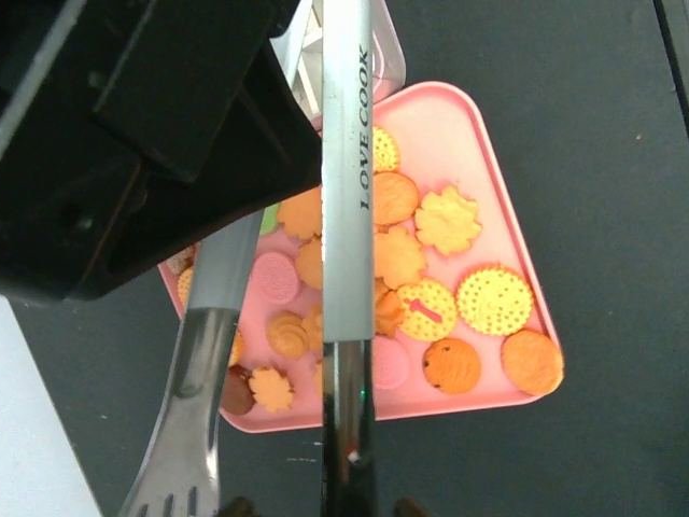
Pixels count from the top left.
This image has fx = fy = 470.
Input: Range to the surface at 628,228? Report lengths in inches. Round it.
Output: 11 in
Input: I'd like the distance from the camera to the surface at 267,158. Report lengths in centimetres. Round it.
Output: 10 cm
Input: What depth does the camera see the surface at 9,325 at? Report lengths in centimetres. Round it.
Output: 59 cm
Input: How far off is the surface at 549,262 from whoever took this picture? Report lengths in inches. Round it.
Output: 12 in
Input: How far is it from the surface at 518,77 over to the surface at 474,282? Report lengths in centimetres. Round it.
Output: 13 cm
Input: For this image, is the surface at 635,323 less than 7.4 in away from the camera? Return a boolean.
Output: false
